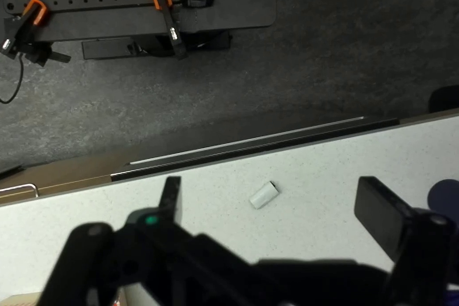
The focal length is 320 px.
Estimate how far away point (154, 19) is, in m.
0.571
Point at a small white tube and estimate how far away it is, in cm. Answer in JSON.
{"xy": [267, 192], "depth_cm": 59.8}
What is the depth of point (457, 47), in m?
1.469
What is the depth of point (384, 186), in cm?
14.0
